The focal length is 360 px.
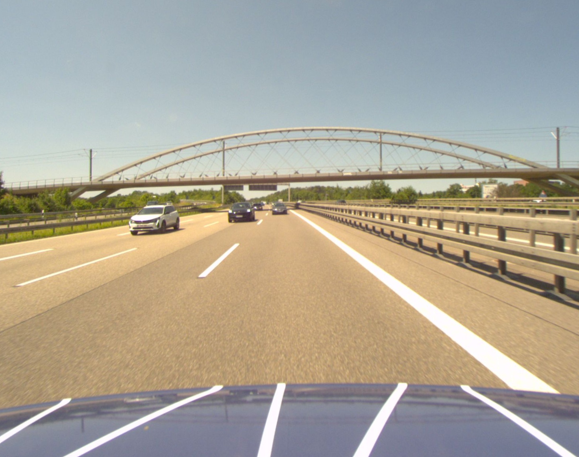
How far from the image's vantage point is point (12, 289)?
25.4ft

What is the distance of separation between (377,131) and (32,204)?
174 ft

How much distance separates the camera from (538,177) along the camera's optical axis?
64737 mm

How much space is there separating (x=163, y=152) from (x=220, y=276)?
6321cm

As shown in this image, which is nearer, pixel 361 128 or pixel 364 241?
pixel 364 241

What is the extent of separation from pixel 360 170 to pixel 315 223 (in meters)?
39.7

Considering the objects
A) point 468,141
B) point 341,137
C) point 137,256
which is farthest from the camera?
point 341,137

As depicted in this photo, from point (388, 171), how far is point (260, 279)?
5550cm

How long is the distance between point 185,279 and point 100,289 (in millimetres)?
1694

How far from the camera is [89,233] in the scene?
922 inches

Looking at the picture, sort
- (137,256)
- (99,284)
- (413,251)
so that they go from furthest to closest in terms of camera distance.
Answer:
(137,256), (413,251), (99,284)

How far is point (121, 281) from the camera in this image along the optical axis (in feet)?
26.6

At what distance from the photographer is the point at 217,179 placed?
6383cm

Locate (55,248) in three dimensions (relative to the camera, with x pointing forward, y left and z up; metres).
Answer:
(15.32, 10.12, -0.86)

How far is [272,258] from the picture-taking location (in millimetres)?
10576

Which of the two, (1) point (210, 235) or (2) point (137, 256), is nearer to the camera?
(2) point (137, 256)

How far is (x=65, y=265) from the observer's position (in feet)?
34.9

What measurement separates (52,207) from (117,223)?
1124 inches

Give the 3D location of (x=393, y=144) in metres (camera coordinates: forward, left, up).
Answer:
(69.36, -20.06, 16.48)

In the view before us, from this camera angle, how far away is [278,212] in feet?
137

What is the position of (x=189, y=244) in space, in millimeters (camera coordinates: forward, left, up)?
(14703, 4125, -649)

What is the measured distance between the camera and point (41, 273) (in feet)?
31.2

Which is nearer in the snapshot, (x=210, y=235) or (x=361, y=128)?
(x=210, y=235)
